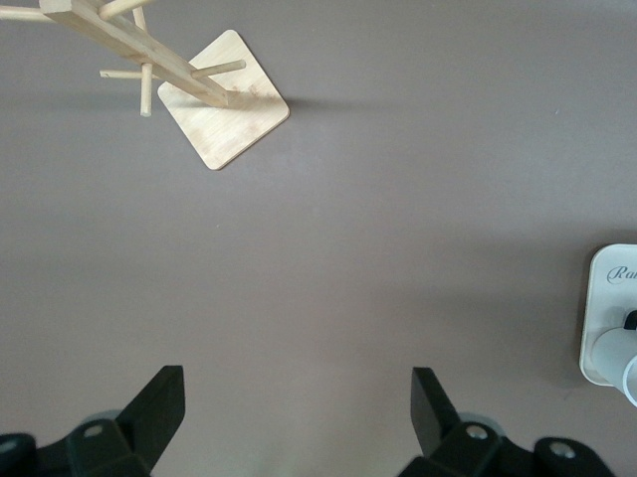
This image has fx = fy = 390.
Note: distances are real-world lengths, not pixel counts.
spatial distance the point at (83, 402) to the point at (599, 272)	90.9 centimeters
spatial distance the point at (48, 209) to the point at (291, 341)	48.4 centimeters
spatial distance the point at (362, 173) to the point at (571, 363)	44.2 centimeters
the point at (303, 111) depth (from camera)	59.8 centimeters
